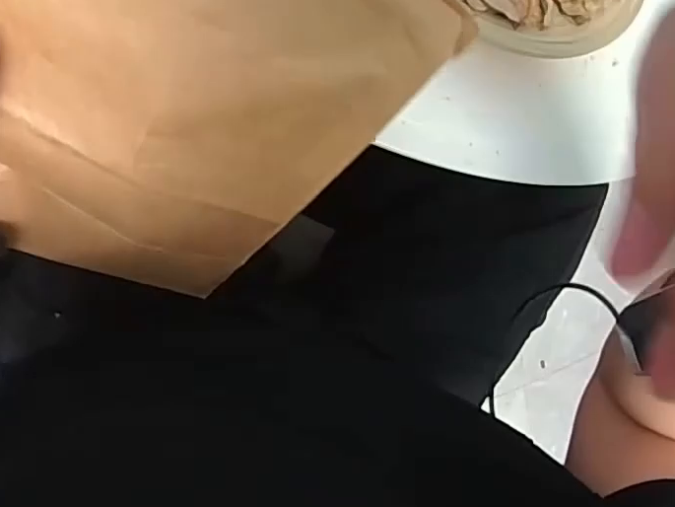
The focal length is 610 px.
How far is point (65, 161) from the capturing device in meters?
0.288

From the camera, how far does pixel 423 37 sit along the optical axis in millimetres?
235

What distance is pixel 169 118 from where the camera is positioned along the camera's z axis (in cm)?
26.3

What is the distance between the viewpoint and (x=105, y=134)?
0.891 ft

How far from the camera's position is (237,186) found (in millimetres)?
305
